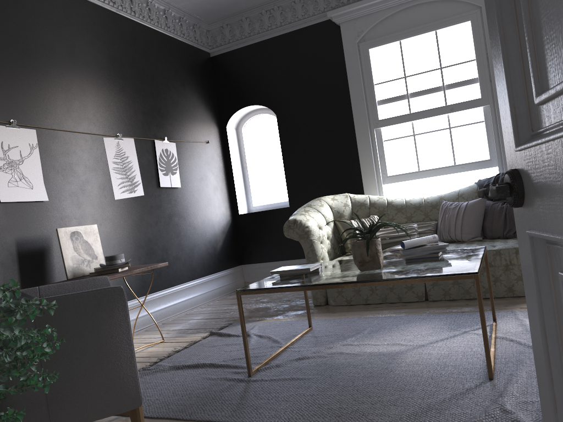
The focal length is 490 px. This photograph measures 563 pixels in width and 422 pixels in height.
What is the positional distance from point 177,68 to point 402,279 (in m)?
4.91

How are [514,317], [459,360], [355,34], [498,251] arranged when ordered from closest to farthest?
[459,360] < [514,317] < [498,251] < [355,34]

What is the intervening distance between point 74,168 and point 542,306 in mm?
4555

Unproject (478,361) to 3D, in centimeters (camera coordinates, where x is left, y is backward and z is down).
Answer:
(-113, -279, 80)

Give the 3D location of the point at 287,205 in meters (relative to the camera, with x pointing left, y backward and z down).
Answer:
(-0.09, -7.25, -0.23)

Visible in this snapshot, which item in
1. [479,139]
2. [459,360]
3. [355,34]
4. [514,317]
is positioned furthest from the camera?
[355,34]

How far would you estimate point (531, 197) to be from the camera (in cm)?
91

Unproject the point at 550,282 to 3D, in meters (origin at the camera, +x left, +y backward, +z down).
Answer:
(-0.51, -0.92, 0.12)

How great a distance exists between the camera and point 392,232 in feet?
17.0

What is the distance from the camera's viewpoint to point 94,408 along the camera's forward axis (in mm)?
2049

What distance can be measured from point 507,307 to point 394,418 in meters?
2.13

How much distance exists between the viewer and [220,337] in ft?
14.1

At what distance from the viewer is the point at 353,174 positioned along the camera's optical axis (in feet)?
21.3

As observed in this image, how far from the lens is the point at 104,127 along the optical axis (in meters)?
5.12

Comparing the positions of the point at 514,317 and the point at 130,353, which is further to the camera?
the point at 514,317

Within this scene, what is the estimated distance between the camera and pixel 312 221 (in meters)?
5.17

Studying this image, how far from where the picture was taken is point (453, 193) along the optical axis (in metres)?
5.44

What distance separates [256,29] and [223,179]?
7.08 ft

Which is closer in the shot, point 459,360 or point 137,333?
point 459,360

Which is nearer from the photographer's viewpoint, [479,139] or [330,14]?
[479,139]

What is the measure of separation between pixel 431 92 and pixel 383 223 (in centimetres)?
338

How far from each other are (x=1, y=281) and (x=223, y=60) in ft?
14.9

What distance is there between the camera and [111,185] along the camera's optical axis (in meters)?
5.10
